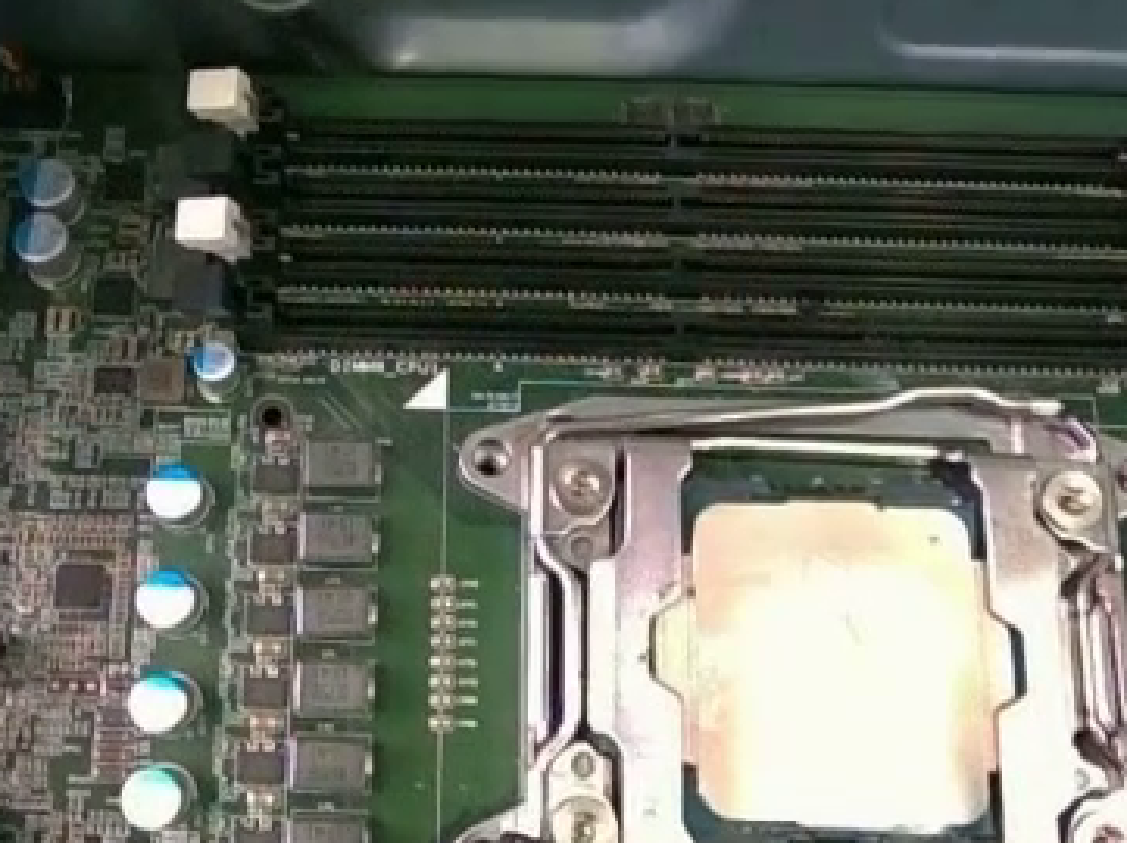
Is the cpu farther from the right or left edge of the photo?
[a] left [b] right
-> [a]
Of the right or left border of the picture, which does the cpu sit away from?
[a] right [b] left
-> [b]
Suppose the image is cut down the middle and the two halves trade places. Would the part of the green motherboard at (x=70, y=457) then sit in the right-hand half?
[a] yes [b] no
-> [a]
